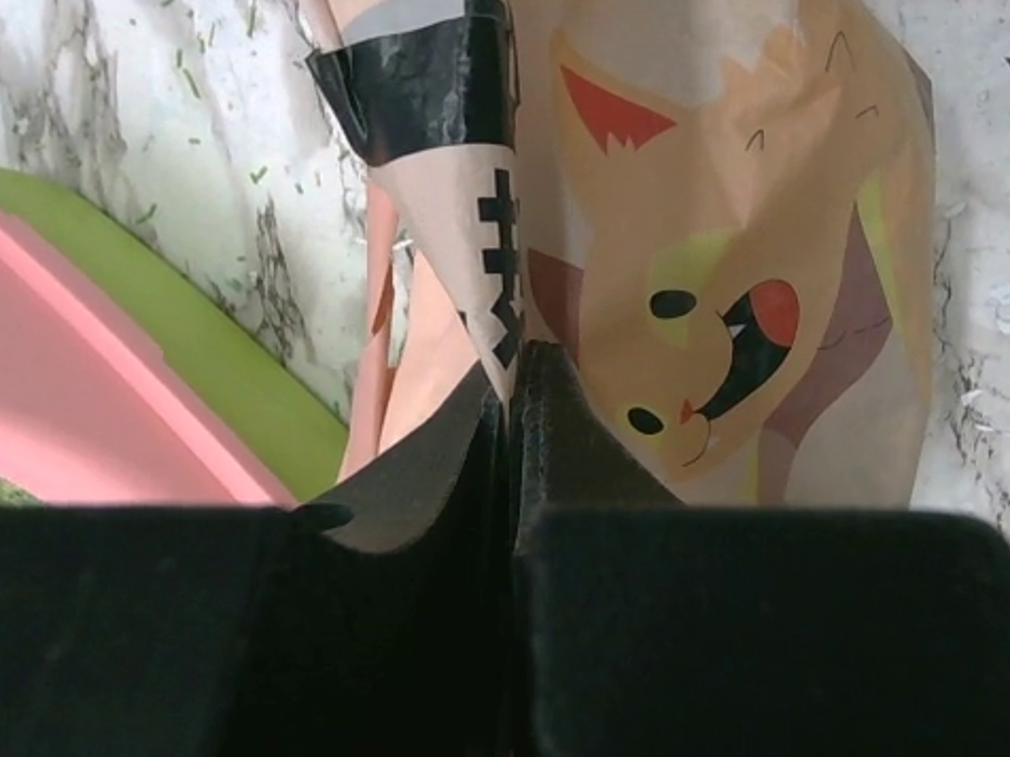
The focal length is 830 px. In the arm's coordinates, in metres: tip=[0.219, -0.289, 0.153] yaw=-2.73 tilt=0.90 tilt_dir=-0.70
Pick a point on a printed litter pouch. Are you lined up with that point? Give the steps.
Printed litter pouch: at (635, 126)
Where the gripper would land if lowered straight down: (743, 278)
Gap right in the image ≈ 0.015 m, after correcting for the viewing angle (in raw pixels, the point is left of the landing spot)
Gap up in the image ≈ 0.042 m
Image right, in the arm's axes = (cos(yaw), sin(yaw)) = (cos(-2.73), sin(-2.73)) = (-0.916, -0.400)
Image up, in the arm's axes = (-sin(yaw), cos(yaw)) = (0.400, -0.916)
Move = gap right × image right + gap up × image up = 0.015 × (-0.916, -0.400) + 0.042 × (0.400, -0.916) = (0.003, -0.044) m
New position = tip + move = (0.219, -0.289) + (0.003, -0.044) = (0.222, -0.333) m
Length of the move = √(0.003² + (-0.044)²) = 0.044 m
Lined up (within 0.02 m)? 0.044 ≥ 0.02, so no
